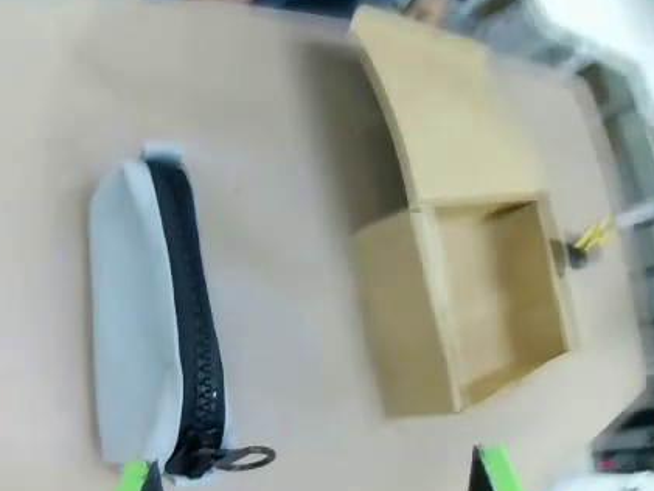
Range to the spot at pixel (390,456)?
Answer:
Depth: 51.4 centimeters.
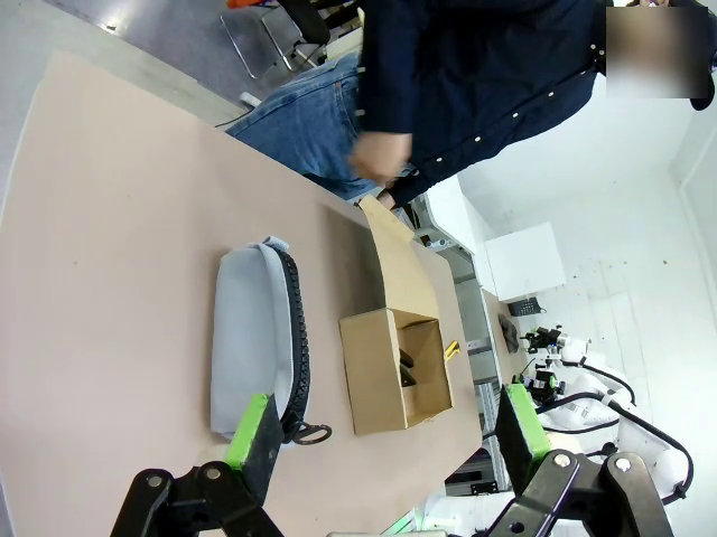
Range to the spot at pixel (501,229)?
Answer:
Depth: 356.9 centimeters.
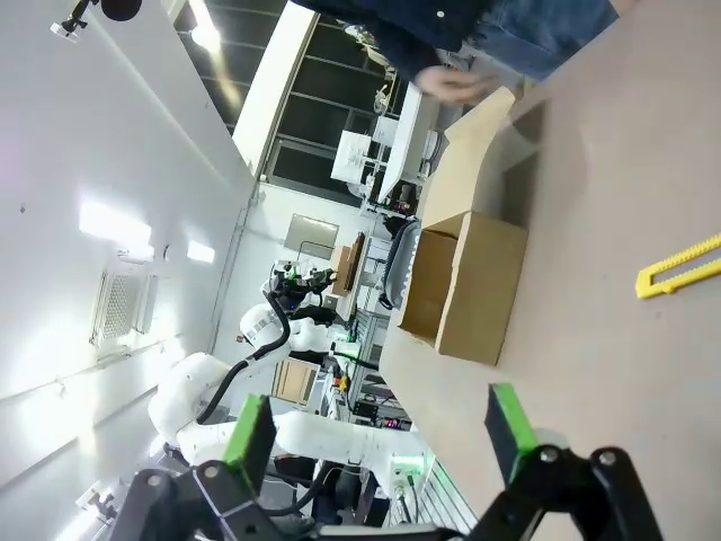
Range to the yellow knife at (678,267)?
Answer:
Depth: 23.3 centimeters.
